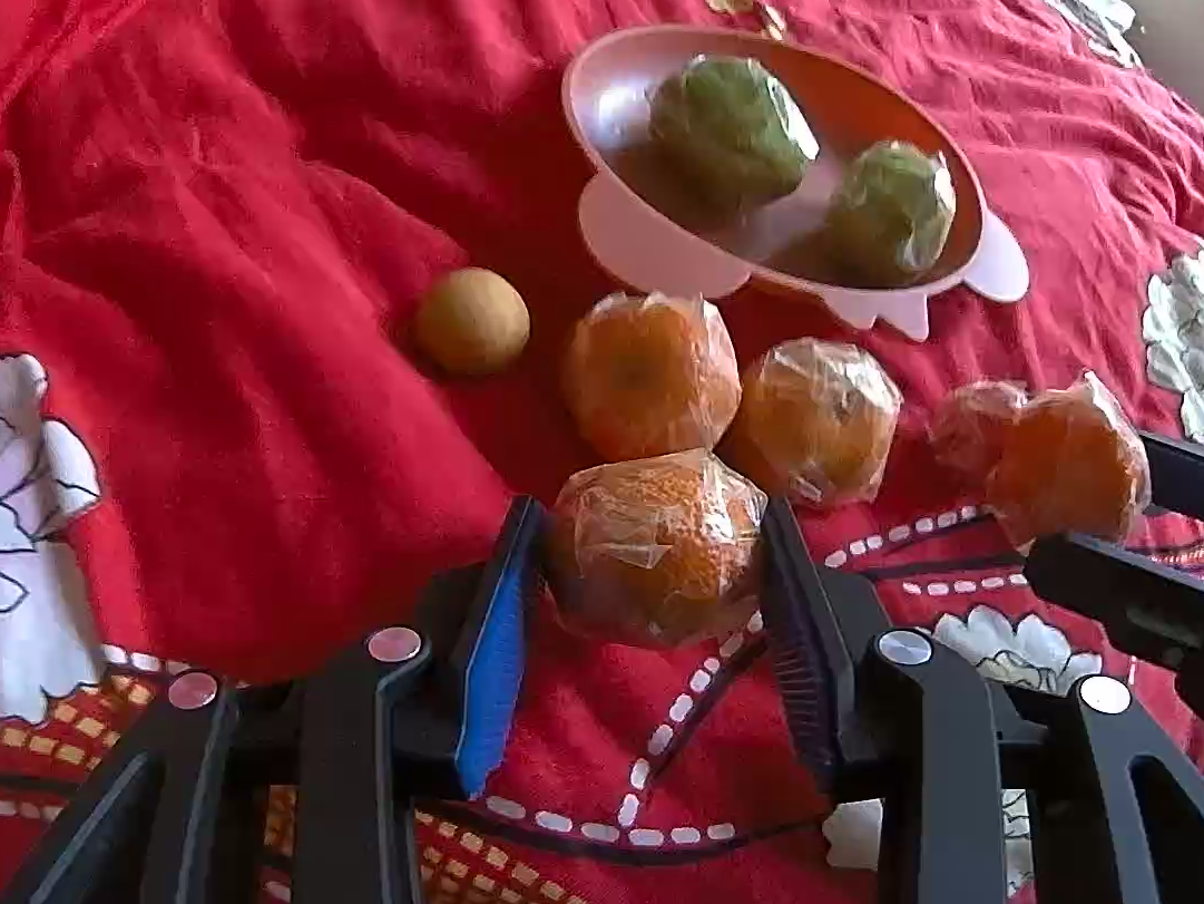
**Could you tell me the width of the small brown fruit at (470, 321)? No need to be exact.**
3cm.

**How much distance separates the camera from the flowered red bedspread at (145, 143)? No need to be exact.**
17cm.

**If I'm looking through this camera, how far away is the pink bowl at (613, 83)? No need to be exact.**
22cm.

